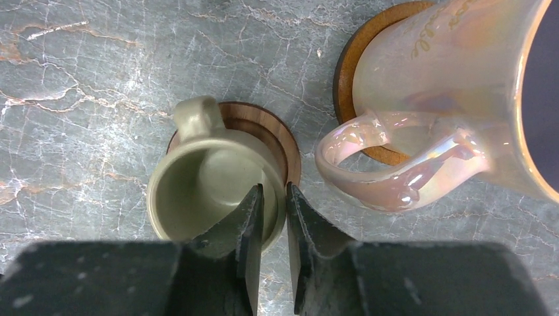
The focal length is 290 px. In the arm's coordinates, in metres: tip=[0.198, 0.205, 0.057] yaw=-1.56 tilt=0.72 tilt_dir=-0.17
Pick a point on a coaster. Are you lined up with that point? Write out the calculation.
Coaster: at (247, 118)
Going straight down, the gripper lands at: (264, 170)
Gap right in the picture ~ -0.012 m
Gap up in the picture ~ 0.037 m
Picture right, in the arm's axes = (cos(yaw), sin(yaw)) = (cos(-1.56), sin(-1.56)) = (0.011, -1.000)
Picture up, in the arm's axes = (-sin(yaw), cos(yaw)) = (1.000, 0.011)
Move = gap right * picture right + gap up * picture up = -0.012 * (0.011, -1.000) + 0.037 * (1.000, 0.011) = (0.037, 0.012) m
Goal = tip + move = (0.198, 0.205) + (0.037, 0.012) = (0.235, 0.217) m
Length of the move = sqrt(0.037**2 + 0.012**2) = 0.039 m
Lined up (within 0.02 m)? 0.039 >= 0.02, so no
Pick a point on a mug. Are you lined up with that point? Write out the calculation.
Mug: at (457, 76)
Going straight down, the gripper lands at: (264, 170)
Gap right in the picture ~ 0.056 m
Gap up in the picture ~ 0.054 m
Picture right, in the arm's axes = (cos(yaw), sin(yaw)) = (cos(-1.56), sin(-1.56)) = (0.011, -1.000)
Picture up, in the arm's axes = (-sin(yaw), cos(yaw)) = (1.000, 0.011)
Move = gap right * picture right + gap up * picture up = 0.056 * (0.011, -1.000) + 0.054 * (1.000, 0.011) = (0.055, -0.055) m
Goal = tip + move = (0.198, 0.205) + (0.055, -0.055) = (0.253, 0.150) m
Length of the move = sqrt(0.055**2 + (-0.055)**2) = 0.078 m
Lined up (within 0.02 m)? 0.078 >= 0.02, so no
